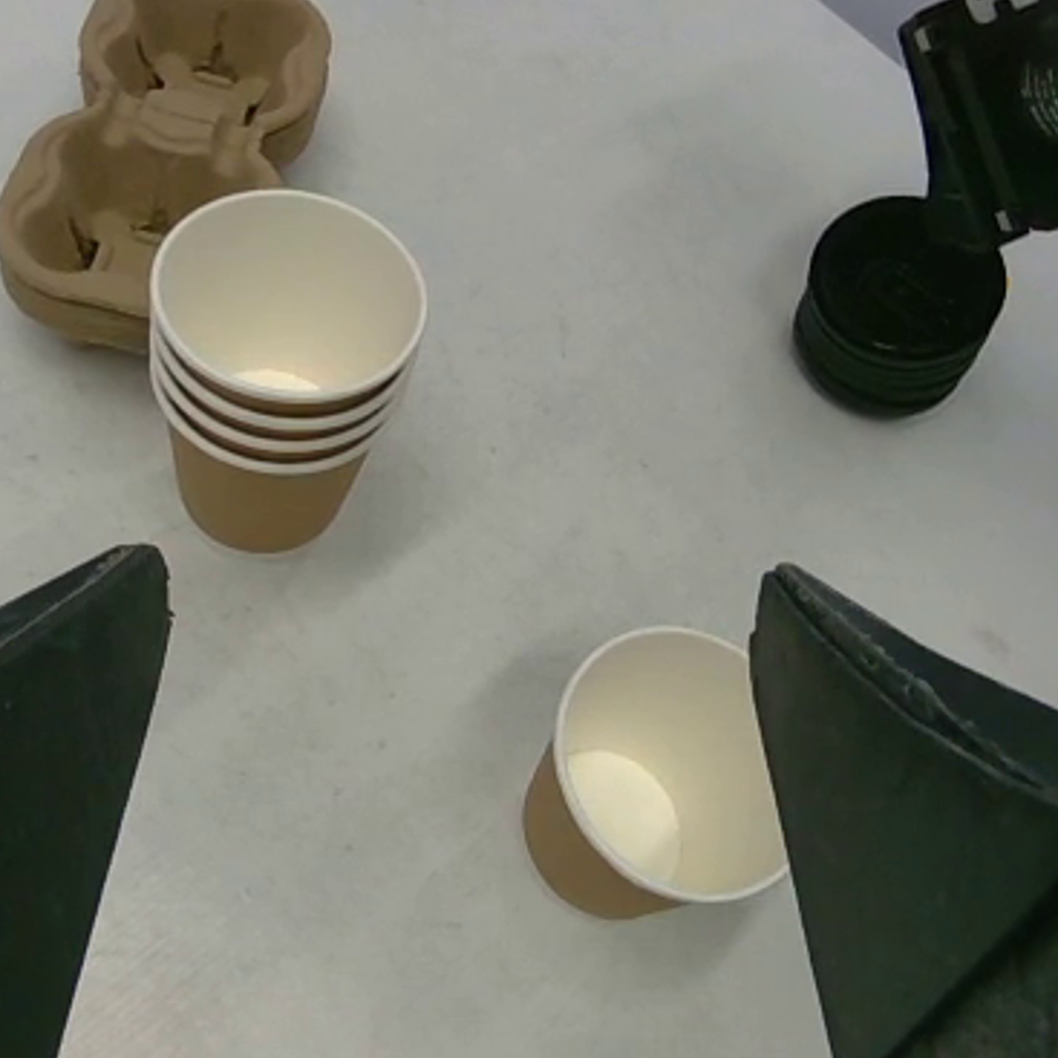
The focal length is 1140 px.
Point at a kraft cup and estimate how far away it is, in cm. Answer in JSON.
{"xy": [650, 799], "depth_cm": 43.7}
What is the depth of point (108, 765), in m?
0.129
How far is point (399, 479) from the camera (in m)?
0.489
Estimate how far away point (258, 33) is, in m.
0.545
